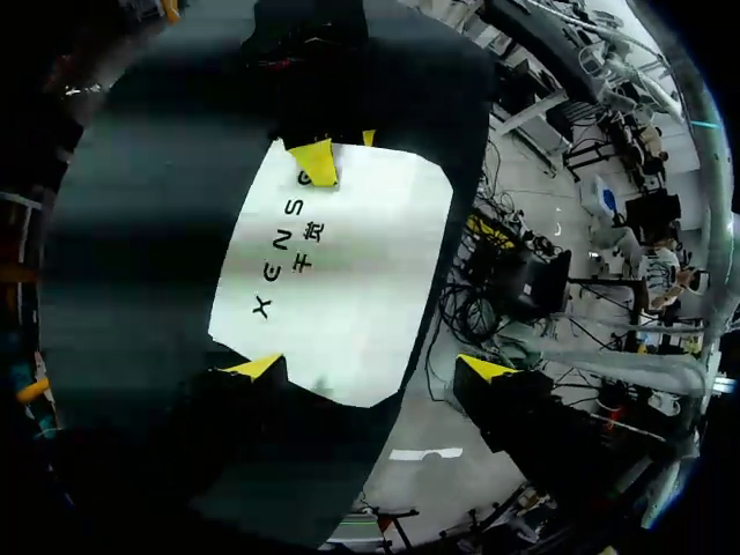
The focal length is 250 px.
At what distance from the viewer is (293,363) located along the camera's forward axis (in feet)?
0.524

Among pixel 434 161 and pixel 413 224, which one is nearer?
pixel 413 224

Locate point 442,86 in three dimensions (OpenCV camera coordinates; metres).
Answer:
(0.112, -0.296, 0.295)

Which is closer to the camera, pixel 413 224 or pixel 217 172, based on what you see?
pixel 413 224

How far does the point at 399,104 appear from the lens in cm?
27.4

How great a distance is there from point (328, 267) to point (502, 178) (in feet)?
4.914

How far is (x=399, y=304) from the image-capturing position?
0.164m

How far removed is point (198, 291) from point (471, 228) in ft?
3.768

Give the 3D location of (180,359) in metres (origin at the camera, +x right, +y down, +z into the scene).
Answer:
(-0.220, 0.101, 0.205)

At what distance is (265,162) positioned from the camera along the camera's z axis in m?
0.197

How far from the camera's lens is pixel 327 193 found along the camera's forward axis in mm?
176

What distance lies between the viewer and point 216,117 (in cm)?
21.2

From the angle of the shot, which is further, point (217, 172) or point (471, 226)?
point (471, 226)

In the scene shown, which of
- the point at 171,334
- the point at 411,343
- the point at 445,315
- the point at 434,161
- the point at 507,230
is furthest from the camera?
the point at 507,230

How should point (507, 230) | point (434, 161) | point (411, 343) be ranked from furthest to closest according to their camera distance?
point (507, 230) → point (434, 161) → point (411, 343)

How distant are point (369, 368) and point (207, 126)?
0.321m

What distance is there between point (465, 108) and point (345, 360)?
39.0 centimetres

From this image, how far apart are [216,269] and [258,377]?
18.7 cm

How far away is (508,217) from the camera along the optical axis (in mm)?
1244

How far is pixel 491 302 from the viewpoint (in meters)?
1.063

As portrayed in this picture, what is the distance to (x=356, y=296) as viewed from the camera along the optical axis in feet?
0.535

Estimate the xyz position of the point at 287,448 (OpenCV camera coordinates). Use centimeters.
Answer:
(-10.5, 21.9, 23.3)

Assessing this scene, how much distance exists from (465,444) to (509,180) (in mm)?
1702
